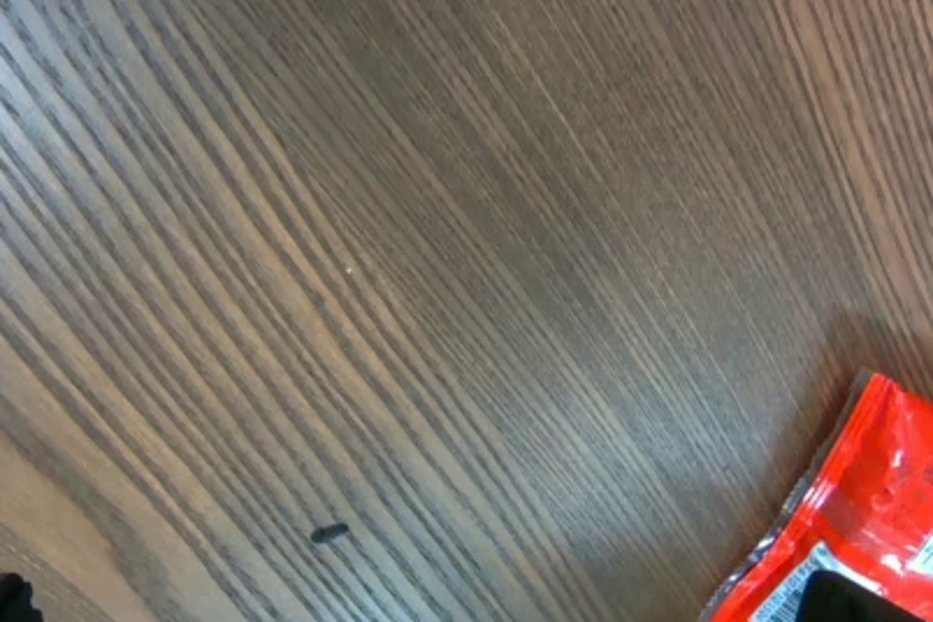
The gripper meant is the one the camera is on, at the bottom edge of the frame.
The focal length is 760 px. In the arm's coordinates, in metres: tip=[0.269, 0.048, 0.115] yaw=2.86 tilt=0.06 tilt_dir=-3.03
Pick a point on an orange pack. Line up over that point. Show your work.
Orange pack: pixel (931, 509)
Spot straight below the gripper: (393, 275)
Offset right in the picture ≈ 0.170 m
Offset up in the picture ≈ -0.075 m
Picture right, in the arm's axes = (cos(yaw), sin(yaw)) = (cos(2.86), sin(2.86)) = (-0.961, 0.278)
Picture up, in the arm's axes = (-sin(yaw), cos(yaw)) = (-0.278, -0.961)
Move = offset right * picture right + offset up * picture up = 0.170 * (-0.961, 0.278) + (-0.075) * (-0.278, -0.961) = (-0.143, 0.119) m
New position = tip + move = (0.269, 0.048) + (-0.143, 0.119) = (0.126, 0.167) m
Distance to move = sqrt((-0.143)^2 + 0.119^2) = 0.186 m
Lined up before the move (within 0.02 m)? 0.186 >= 0.02, so no
